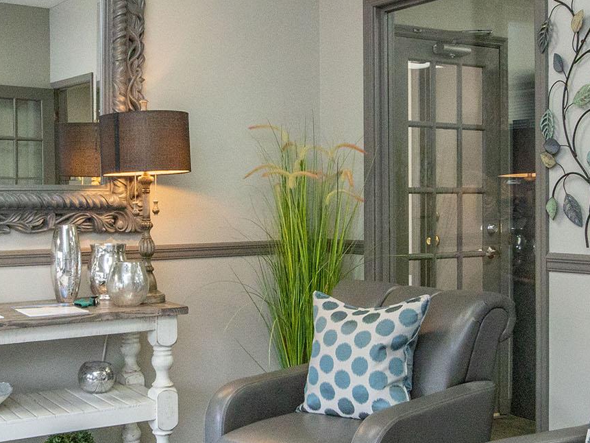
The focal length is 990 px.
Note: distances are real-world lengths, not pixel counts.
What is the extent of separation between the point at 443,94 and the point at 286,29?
963 mm

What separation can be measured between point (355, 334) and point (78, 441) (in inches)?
48.2

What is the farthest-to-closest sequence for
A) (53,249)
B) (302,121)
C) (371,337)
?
(302,121)
(53,249)
(371,337)

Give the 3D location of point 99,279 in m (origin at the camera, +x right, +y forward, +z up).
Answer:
(-0.74, 3.88, -0.22)

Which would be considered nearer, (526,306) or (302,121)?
(526,306)

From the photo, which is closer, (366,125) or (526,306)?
(526,306)

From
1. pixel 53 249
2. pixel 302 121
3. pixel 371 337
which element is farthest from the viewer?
pixel 302 121

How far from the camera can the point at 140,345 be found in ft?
14.2

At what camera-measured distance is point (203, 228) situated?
4421 mm

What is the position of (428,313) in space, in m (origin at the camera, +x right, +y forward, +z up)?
(0.45, 3.29, -0.31)

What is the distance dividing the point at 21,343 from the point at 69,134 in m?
0.85

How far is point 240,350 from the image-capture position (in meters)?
4.54

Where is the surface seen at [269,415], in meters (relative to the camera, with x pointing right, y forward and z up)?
(-0.08, 3.42, -0.67)

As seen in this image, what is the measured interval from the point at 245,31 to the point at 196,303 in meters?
1.24

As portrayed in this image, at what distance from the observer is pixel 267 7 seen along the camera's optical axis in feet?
15.1

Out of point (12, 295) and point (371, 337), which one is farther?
point (12, 295)

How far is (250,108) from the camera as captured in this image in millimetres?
4556

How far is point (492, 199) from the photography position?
3793mm

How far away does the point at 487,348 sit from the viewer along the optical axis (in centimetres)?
318

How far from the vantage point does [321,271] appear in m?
4.30

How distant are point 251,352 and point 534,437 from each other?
2.23m

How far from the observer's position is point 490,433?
3.26 metres

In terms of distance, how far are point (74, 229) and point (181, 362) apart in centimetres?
80
